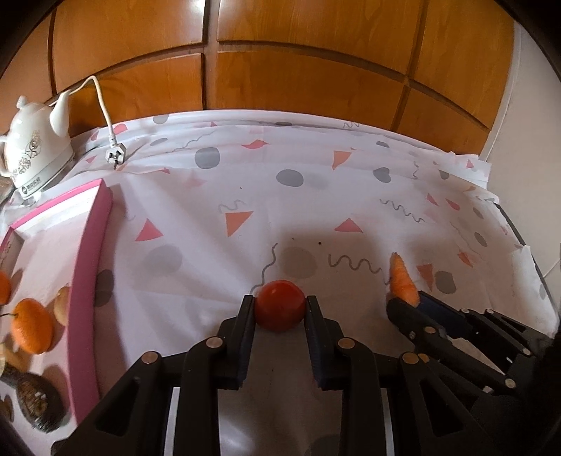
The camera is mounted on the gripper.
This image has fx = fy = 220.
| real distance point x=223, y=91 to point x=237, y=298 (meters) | 0.349 |
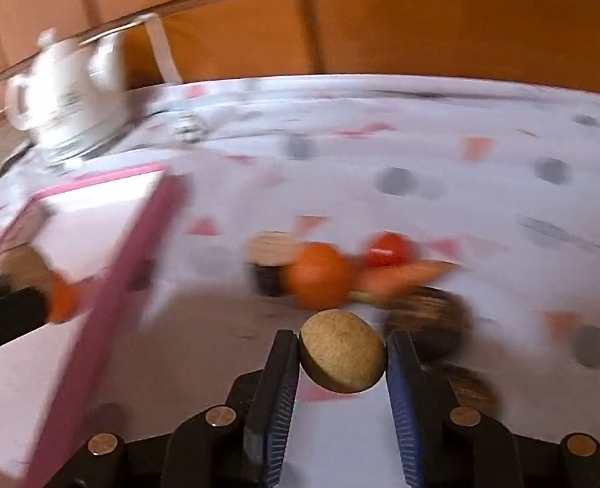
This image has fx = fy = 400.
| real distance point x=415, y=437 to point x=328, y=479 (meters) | 0.102 |
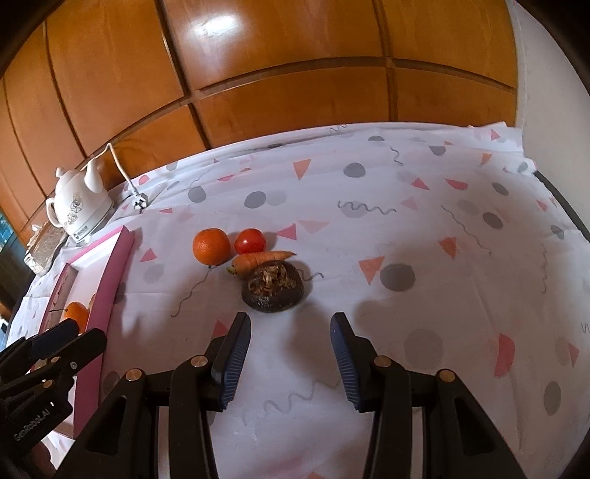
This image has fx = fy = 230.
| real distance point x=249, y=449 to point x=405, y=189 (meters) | 0.297 |
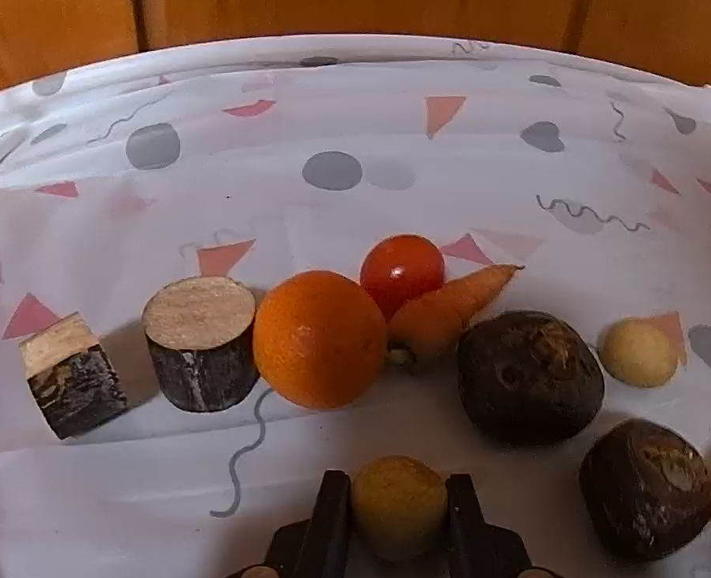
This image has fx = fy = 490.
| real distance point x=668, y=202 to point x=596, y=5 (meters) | 0.251 |
